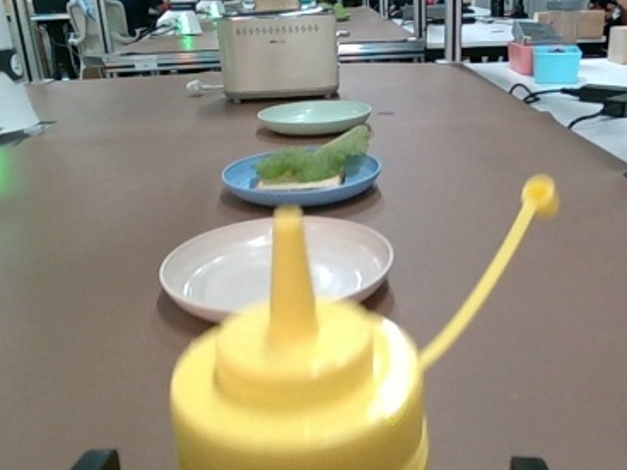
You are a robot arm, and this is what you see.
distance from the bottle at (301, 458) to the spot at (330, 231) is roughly 496 mm
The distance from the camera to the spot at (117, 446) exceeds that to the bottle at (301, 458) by 243 mm.
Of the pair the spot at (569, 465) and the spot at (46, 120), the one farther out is the spot at (46, 120).
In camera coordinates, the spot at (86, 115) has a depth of 1369 mm.
